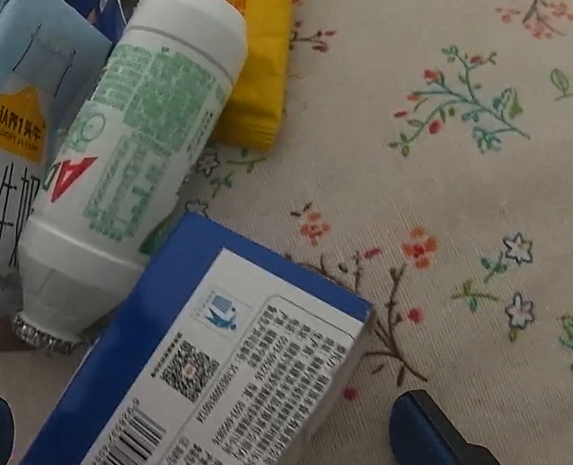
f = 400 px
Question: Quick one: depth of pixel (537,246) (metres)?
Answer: 0.110

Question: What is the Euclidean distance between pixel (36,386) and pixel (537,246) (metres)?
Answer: 0.183

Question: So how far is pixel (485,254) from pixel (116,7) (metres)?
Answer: 0.170

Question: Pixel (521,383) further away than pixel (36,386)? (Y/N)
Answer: N

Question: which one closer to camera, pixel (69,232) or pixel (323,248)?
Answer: pixel (69,232)

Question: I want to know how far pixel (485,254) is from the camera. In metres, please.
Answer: 0.114

